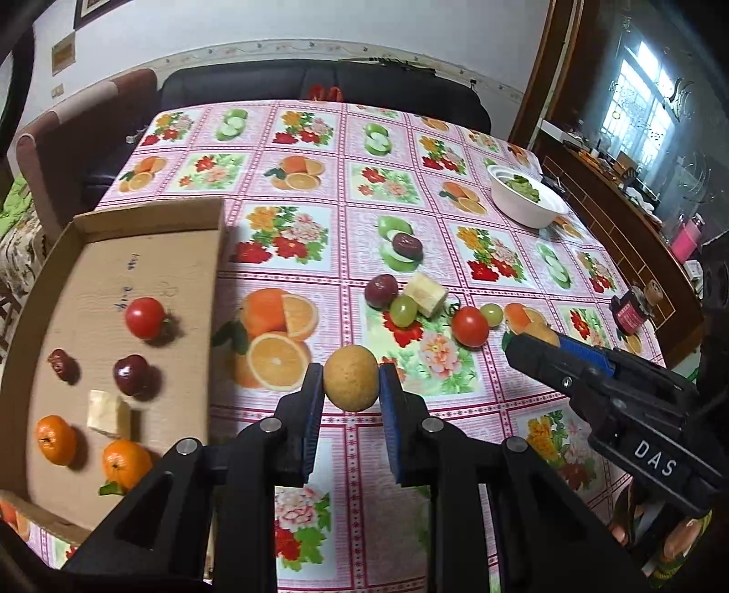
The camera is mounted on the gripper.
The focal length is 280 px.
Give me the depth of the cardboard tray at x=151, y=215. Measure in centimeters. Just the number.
23.0

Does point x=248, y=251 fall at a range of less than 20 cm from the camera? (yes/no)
no

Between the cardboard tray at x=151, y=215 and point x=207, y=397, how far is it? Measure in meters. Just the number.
0.215

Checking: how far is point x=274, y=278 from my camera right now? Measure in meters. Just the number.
0.242

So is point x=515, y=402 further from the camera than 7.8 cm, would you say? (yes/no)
yes

